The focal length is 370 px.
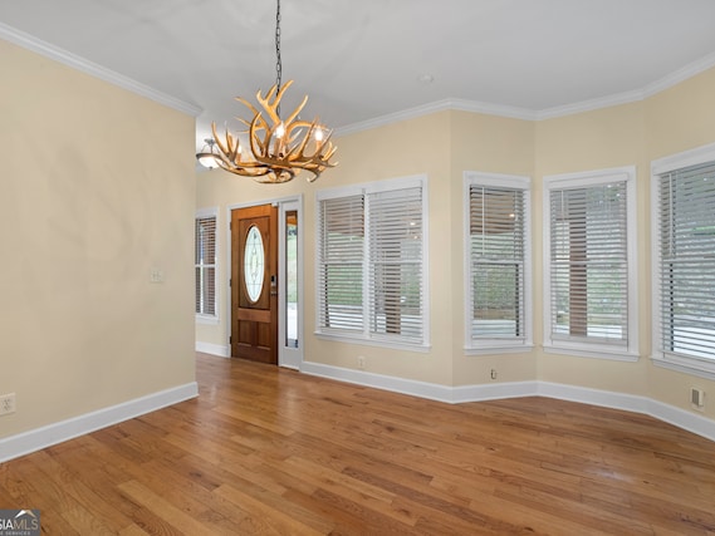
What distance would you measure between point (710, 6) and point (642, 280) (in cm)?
212

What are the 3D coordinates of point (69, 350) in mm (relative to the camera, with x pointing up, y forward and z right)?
(-648, 2919, -2243)

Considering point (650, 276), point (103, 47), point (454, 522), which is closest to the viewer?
point (454, 522)

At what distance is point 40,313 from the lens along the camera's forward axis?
2758 mm

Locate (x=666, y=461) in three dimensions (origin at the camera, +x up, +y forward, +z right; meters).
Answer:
(-1.34, 2.53, 2.13)

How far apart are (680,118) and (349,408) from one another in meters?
3.85

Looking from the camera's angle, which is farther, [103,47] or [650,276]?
[650,276]

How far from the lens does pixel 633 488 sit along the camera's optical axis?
2209 millimetres

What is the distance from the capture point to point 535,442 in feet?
9.23

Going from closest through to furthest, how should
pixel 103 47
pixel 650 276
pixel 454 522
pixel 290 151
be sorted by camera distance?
1. pixel 454 522
2. pixel 290 151
3. pixel 103 47
4. pixel 650 276

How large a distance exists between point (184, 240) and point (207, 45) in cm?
183

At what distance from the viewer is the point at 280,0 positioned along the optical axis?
2286mm

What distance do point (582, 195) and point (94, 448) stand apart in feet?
15.5

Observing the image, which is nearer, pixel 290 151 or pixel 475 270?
pixel 290 151

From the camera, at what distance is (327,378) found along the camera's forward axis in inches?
175

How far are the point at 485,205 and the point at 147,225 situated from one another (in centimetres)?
329

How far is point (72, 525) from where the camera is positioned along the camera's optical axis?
6.31 ft

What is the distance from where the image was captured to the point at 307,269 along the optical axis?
4626 millimetres

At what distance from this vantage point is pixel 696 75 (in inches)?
118

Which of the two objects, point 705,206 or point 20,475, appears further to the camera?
point 705,206

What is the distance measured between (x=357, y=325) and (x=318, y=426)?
4.51ft

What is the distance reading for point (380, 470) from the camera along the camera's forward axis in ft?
7.96

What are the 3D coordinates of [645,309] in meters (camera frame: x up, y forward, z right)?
(-0.38, 3.39, 2.66)
